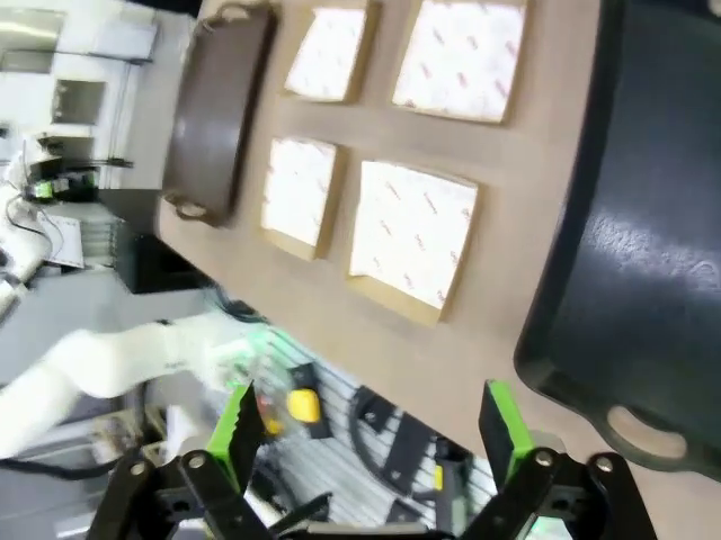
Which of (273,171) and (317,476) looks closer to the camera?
(273,171)

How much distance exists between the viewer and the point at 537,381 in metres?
0.328

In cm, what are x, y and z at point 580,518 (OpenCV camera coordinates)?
(6.1, 6.6, 8.8)

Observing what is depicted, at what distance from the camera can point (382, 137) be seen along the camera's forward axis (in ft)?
1.458

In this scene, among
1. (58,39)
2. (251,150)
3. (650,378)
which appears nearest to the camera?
(650,378)

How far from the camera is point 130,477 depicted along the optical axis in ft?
0.287

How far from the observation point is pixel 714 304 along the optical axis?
0.779 feet

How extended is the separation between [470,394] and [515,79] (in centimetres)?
31.6

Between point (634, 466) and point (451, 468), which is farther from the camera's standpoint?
point (451, 468)

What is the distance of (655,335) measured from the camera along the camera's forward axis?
0.273 meters

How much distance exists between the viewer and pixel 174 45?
3015 mm

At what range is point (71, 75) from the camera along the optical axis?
2.911 metres

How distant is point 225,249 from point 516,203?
486 millimetres

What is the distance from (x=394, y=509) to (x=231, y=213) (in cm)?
59.3

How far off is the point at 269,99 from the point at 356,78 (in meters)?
0.183

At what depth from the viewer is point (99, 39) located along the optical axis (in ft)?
9.400

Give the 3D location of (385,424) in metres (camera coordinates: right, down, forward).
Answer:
(0.040, 0.242, 0.651)

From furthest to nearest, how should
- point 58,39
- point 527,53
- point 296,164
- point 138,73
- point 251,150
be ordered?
1. point 138,73
2. point 58,39
3. point 251,150
4. point 296,164
5. point 527,53

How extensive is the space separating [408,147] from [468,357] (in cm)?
22.9

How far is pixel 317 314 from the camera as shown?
0.532 m

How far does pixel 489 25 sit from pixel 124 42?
4.208 m

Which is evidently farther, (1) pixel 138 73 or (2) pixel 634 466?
(1) pixel 138 73

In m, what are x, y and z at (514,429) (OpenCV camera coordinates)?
(0.046, 0.046, 0.112)
